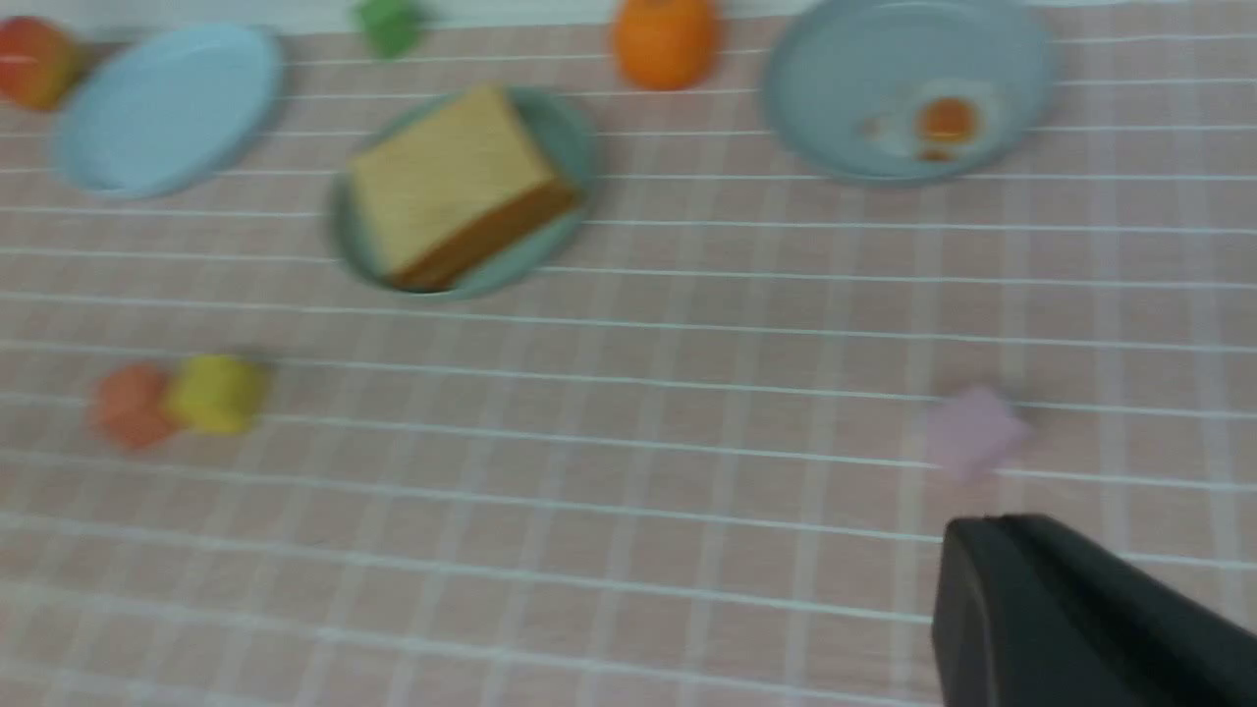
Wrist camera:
Prompt: To set a sponge in the same half of the image as the yellow-orange yolk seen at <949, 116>, should the robot put it in the right or left half?
Response: Right

Prompt: If you swept your gaze across the photo from one side edge to the other, which edge, left or right, should you start from to reach the yellow-orange yolk as late as possible?
Response: Left

Prompt: Is the pale pink cube seen at <975, 428> lost if only the right half of the frame is kept?
Response: No

